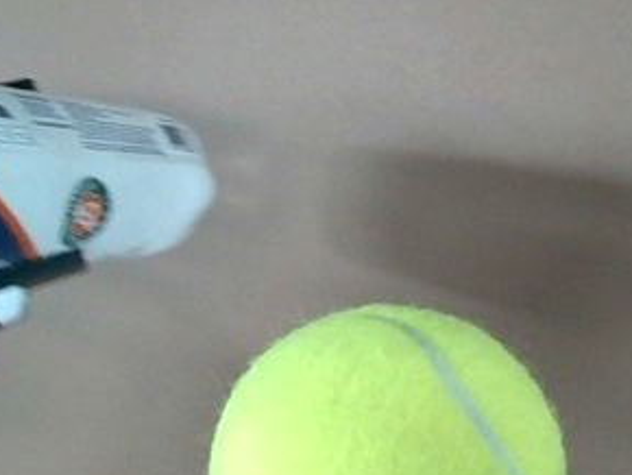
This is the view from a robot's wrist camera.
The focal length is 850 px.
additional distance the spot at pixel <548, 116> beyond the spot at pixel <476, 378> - 31.0 cm.
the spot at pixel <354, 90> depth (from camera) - 51.6 cm.
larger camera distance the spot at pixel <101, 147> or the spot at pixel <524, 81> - The spot at pixel <524, 81>.
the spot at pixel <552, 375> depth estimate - 45.5 cm.
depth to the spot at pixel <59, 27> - 66.9 cm.
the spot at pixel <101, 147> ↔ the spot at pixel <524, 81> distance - 22.5 cm.
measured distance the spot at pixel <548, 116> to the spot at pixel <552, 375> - 14.3 cm.
